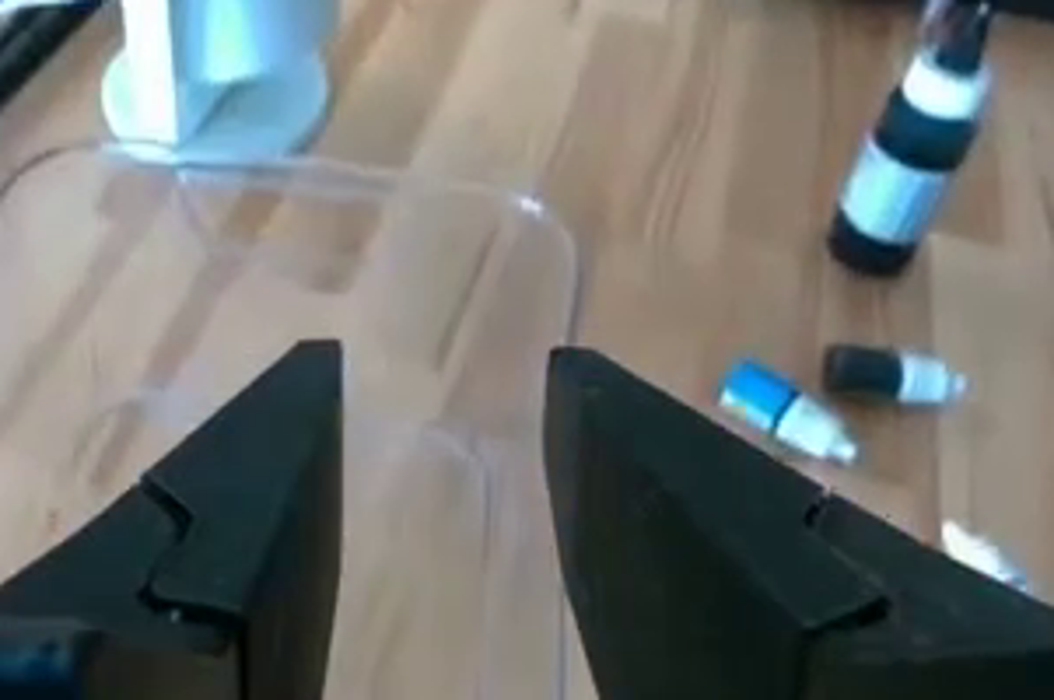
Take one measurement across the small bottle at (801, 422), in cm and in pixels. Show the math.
True size ≈ 4.9 cm
Edge pixels: (730, 378), (855, 456)
Apparent size = √((855 − 730)² + (456 − 378)²) = 147 px
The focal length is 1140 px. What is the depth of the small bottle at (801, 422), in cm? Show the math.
Depth = focal length × true size ÷ apparent size = 1140 × 4.9 ÷ 147 = 38.0 cm
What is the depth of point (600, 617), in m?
0.09
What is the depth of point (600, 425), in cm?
8.9
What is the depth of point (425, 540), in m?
0.37
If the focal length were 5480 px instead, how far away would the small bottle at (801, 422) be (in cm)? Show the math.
Depth = focal length × true size ÷ apparent size = 5480 × 4.9 ÷ 147 = 182.7 cm
